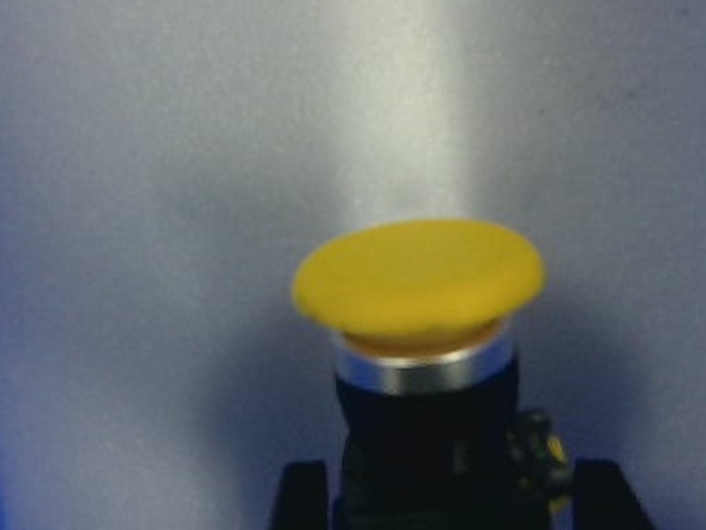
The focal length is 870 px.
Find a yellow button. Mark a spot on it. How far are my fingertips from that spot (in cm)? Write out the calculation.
Where the fingertips would meet: pixel (449, 514), depth ≈ 16.0 cm
Yellow button: pixel (408, 282), depth ≈ 13.6 cm
Ahead = object depth - fingertip depth = 13.6 - 16.0 = -2.4 cm
Right of the fingertips ≈ -0.8 cm
Down from the fingertips ≈ -4.5 cm
Straight-line distance = sqrt(ahead^2 + right^2 + down^2) = sqrt((-2.4)^2 + (-0.8)^2 + (-4.5)^2) = 5.2 cm
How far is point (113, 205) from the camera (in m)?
0.163
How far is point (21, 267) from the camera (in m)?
0.165
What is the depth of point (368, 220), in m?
0.164
